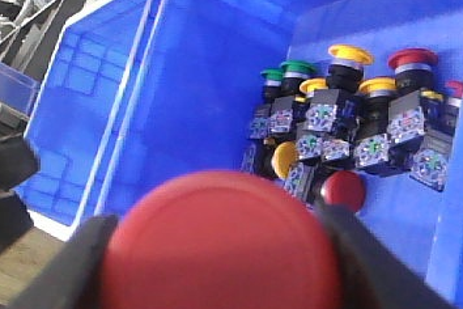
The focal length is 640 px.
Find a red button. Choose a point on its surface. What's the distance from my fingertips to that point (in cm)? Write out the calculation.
Where the fingertips would meet: at (220, 258), depth ≈ 11.7 cm
Red button: at (221, 286), depth ≈ 9.7 cm
Ahead = object depth - fingertip depth = 9.7 - 11.7 = -2.0 cm
Right of the fingertips ≈ 0.0 cm
Down from the fingertips ≈ -0.1 cm
Straight-line distance = √(ahead² + right² + down²) = √((-2.0)² + 0.0² + (-0.1)²) = 2.0 cm
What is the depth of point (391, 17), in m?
0.592
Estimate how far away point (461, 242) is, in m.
0.251
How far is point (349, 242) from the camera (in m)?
0.097
